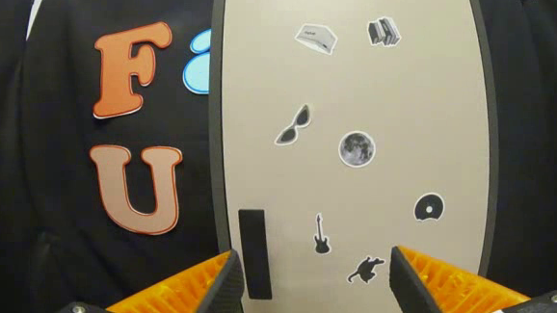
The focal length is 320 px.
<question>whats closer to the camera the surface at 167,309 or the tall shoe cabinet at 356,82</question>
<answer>The surface at 167,309.</answer>
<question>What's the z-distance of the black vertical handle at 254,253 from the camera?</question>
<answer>14.4 inches.</answer>
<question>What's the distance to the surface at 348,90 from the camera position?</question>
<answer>14.0 inches.</answer>
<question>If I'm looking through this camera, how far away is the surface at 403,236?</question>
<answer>14.3 inches.</answer>
